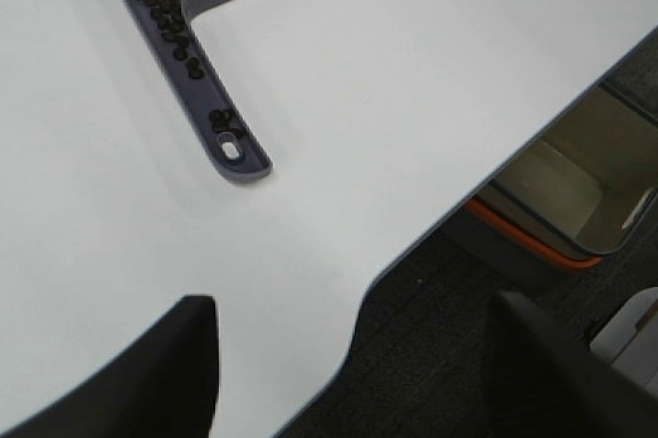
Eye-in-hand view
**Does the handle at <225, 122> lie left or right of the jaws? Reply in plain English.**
To center on the handle at <225, 122>, the arm must translate left.

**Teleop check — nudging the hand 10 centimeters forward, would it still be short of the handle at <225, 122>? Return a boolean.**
true

